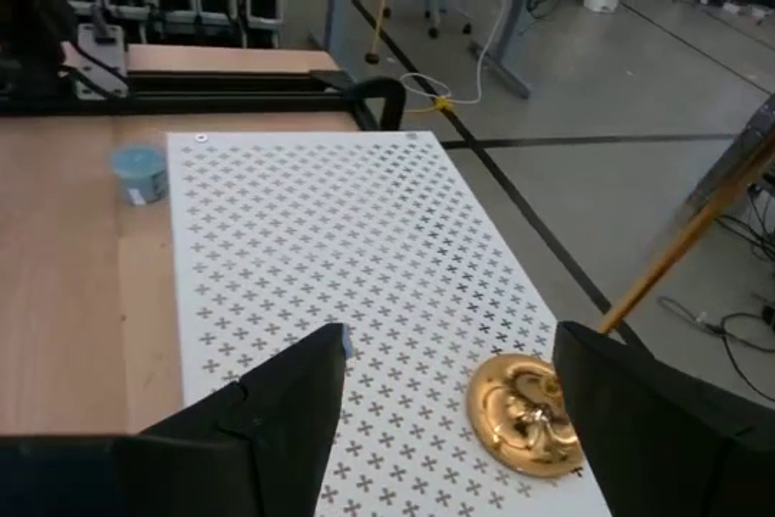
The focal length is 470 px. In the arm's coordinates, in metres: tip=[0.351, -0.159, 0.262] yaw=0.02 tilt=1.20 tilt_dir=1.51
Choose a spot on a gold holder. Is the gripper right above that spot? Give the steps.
Gold holder: at (514, 402)
Where the gripper would land: below the picture
Gap right in the picture ≈ 0.069 m
Gap up in the picture ≈ 0.057 m
Picture right, in the arm's axes = (cos(yaw), sin(yaw)) = (cos(0.02), sin(0.02)) = (1.000, 0.020)
Picture up, in the arm's axes = (-sin(yaw), cos(yaw)) = (-0.020, 1.000)
Move = gap right × picture right + gap up × picture up = 0.069 × (1.000, 0.020) + 0.057 × (-0.020, 1.000) = (0.068, 0.058) m
Goal = tip + move = (0.351, -0.159) + (0.068, 0.058) = (0.419, -0.101) m
Distance to move = √(0.068² + 0.058²) = 0.089 m
Lined up (within 0.02 m)? 0.089 ≥ 0.02, so no
